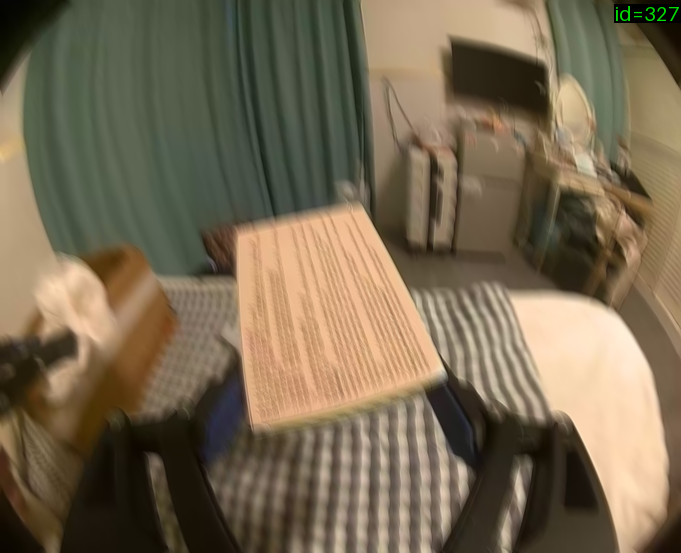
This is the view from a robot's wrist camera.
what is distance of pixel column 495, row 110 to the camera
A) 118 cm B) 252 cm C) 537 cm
A
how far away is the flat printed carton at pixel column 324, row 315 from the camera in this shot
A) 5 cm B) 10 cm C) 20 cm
B
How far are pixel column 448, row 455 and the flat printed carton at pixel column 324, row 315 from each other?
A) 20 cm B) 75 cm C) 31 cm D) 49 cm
A
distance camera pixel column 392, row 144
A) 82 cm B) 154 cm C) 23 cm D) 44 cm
B
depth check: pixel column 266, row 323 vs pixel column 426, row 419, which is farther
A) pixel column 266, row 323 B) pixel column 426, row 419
B
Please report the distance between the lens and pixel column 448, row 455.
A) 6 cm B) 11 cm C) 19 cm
C
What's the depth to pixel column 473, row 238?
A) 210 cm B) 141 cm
B
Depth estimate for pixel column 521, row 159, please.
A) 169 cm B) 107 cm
B
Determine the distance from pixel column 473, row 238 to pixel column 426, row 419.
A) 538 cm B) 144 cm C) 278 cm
B
